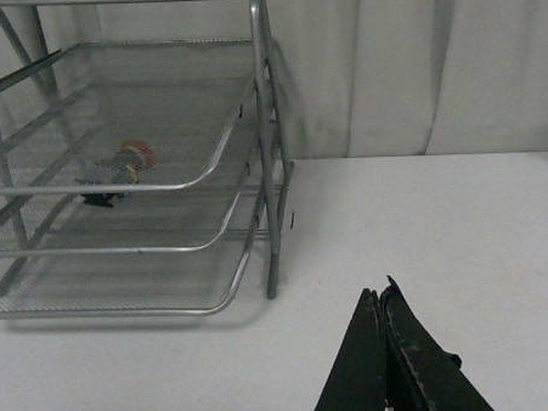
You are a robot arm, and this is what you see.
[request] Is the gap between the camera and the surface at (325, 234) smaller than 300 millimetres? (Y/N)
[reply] N.
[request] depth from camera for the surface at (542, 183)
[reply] It's roughly 604 millimetres from the lens.
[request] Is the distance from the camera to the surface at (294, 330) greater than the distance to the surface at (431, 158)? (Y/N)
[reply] N.
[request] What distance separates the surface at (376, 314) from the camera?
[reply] Close to 89 millimetres.
